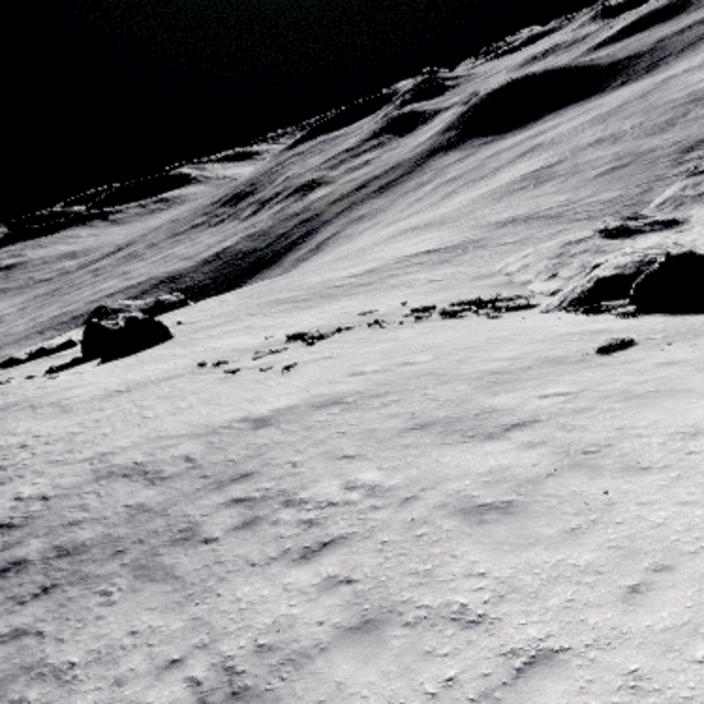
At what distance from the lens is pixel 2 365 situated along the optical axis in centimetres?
5230

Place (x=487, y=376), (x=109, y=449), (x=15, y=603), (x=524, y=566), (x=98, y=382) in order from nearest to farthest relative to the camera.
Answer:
(x=524, y=566) → (x=15, y=603) → (x=487, y=376) → (x=109, y=449) → (x=98, y=382)

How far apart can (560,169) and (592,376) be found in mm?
66303

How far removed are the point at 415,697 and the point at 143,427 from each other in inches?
584

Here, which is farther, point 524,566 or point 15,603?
point 15,603

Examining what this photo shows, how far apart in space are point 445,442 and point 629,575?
5.40 m

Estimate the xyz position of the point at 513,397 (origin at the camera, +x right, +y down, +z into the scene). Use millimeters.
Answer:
(3479, 948, 13050)

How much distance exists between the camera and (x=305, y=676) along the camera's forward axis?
7.07 m

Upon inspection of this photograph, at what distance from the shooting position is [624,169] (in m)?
59.1

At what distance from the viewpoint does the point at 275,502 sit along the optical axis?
453 inches

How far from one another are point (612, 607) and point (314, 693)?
3.31 m

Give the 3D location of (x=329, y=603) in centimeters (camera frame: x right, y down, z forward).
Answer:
(-30, 331, 815)

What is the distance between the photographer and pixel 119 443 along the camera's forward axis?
717 inches

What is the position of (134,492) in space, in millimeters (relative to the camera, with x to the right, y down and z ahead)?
(-5116, 3273, 14291)

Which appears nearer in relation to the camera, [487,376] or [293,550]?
[293,550]

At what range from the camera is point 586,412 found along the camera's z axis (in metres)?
11.0

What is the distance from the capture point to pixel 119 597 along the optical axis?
33.4ft

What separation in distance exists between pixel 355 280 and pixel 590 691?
4339 centimetres

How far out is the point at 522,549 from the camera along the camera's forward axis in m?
7.81

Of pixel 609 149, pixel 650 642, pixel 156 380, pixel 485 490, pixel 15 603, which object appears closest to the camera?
pixel 650 642

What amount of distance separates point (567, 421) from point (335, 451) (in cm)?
480

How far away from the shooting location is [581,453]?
9572 mm

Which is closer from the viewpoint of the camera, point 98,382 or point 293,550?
point 293,550
